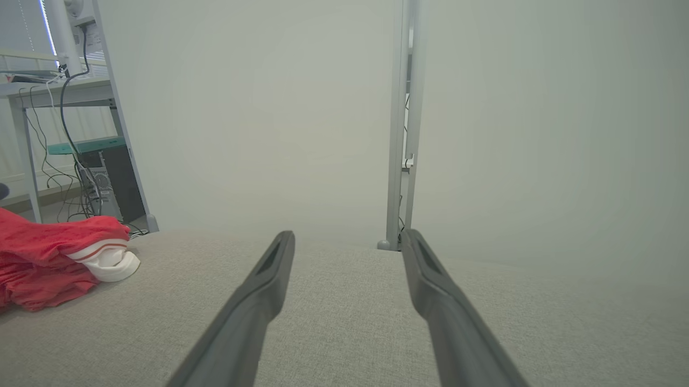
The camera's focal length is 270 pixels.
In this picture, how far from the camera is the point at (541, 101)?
roughly 56.7 centimetres
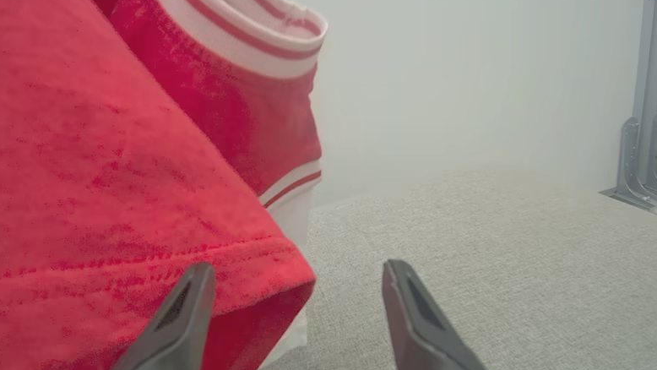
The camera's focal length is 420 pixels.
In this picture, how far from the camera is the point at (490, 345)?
roughly 25.2 centimetres
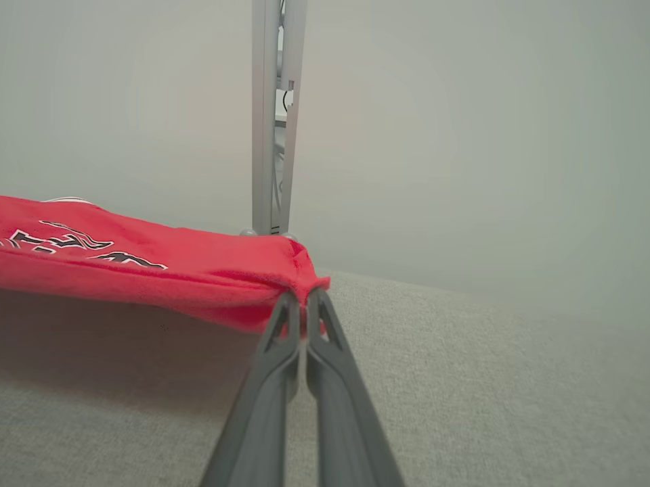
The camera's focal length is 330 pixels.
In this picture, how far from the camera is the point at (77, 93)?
roughly 56.4 centimetres
